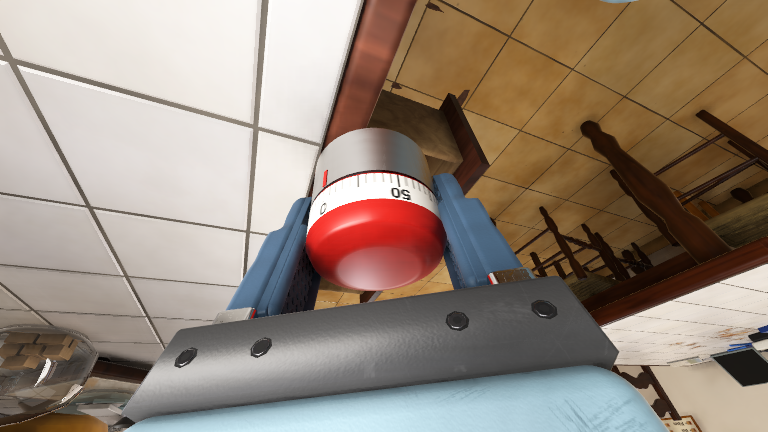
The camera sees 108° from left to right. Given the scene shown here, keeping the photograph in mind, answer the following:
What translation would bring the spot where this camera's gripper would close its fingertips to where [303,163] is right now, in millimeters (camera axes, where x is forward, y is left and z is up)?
(38, 51, 32)

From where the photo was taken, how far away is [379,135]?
0.425ft

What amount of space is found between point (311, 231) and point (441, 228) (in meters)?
0.05

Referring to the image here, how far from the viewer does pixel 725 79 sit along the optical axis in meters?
1.11

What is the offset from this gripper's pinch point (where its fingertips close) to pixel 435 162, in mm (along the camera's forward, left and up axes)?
(321, -91, 86)

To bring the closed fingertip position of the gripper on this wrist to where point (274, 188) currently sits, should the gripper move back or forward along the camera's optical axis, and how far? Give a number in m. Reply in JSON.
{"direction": "forward", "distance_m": 0.053}

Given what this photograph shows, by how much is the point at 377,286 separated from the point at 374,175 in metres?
0.05

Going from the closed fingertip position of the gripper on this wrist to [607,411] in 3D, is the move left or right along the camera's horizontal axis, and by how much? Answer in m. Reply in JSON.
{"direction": "right", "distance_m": 0.037}

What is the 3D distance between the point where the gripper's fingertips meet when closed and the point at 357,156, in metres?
0.04

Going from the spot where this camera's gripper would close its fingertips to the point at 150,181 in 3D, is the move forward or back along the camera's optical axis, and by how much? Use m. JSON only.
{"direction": "forward", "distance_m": 0.039}

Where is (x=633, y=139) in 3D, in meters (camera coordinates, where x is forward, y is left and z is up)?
(1.305, -1.159, 0.355)

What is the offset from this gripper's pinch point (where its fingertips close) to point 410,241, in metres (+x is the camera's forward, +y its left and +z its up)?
(-0.047, -0.014, -0.014)

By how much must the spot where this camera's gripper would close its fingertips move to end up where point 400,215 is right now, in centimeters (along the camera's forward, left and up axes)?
(-5.1, -1.0, -0.4)

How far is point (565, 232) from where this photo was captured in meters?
1.86

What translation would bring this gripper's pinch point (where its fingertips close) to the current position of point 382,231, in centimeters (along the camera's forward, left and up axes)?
(-5.1, -0.3, -1.0)

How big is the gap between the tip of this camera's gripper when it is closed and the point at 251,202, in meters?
0.12

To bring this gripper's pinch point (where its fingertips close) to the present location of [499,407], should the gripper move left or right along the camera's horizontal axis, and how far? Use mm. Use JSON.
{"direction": "right", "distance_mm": 22}

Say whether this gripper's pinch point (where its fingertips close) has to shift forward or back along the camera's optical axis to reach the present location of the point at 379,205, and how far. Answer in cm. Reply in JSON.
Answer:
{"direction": "back", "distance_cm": 5.2}

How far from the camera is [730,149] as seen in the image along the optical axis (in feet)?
4.60

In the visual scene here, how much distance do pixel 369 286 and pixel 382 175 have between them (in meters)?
0.05
